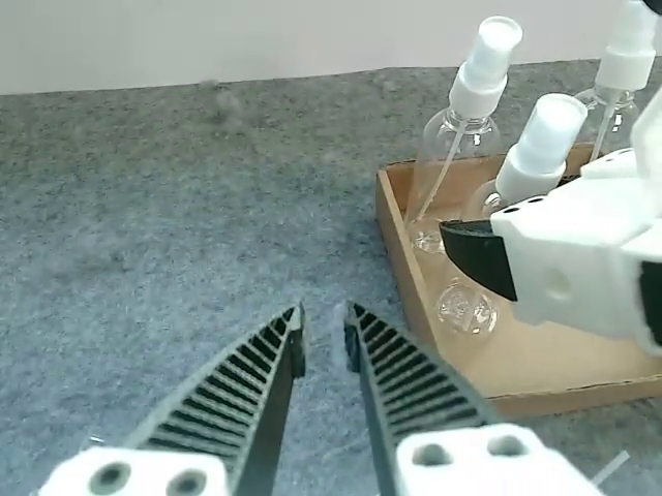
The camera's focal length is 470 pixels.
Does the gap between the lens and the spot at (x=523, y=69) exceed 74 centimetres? Nope
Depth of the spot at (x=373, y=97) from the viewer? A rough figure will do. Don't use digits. Forty-one centimetres
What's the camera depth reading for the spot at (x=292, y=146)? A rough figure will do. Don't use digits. Thirty-six centimetres
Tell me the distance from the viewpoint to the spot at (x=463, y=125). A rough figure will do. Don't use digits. Twenty-two centimetres
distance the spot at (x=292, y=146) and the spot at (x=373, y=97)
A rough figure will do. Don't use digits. Nine centimetres
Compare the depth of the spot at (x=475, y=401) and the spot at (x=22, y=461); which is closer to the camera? The spot at (x=475, y=401)
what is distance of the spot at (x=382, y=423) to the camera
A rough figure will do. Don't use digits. Nine centimetres
